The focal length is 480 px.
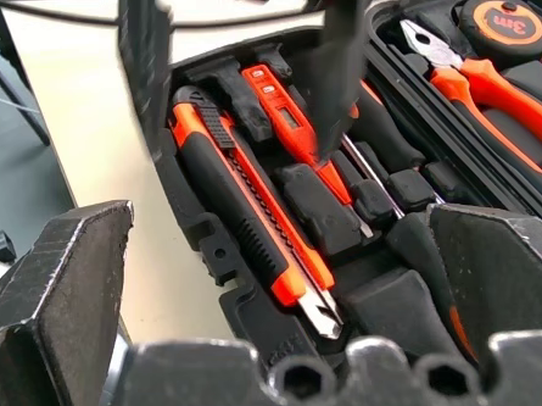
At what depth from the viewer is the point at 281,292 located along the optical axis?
0.21 m

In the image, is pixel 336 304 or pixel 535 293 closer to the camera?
pixel 535 293

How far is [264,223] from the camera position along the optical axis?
22.2cm

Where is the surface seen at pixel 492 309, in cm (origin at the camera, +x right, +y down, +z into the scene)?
(3.7, 1.8, 8.1)

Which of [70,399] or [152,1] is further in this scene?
[152,1]

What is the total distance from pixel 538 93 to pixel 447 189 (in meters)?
0.09

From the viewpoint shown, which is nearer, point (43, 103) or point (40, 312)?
point (40, 312)

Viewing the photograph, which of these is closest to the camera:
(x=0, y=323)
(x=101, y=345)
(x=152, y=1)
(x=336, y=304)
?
(x=0, y=323)

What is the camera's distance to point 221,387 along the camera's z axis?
4.9 centimetres

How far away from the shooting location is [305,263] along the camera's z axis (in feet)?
0.72

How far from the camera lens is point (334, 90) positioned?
0.709ft

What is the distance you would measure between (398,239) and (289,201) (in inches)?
2.12

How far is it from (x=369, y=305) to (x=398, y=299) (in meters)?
0.01

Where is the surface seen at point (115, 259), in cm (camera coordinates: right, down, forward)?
(-3.0, 1.1, 9.1)

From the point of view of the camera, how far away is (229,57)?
28.6 cm

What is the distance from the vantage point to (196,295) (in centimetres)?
22.9

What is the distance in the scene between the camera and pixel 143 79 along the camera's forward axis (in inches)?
7.40

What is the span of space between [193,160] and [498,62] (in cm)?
20.0

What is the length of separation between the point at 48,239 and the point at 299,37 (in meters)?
0.26

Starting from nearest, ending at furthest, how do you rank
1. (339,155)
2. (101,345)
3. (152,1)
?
(101,345), (152,1), (339,155)

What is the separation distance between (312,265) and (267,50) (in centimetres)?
14.3

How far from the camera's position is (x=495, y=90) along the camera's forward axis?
27.9 centimetres

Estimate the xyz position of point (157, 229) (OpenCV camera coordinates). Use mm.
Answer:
(-58, 14, 248)
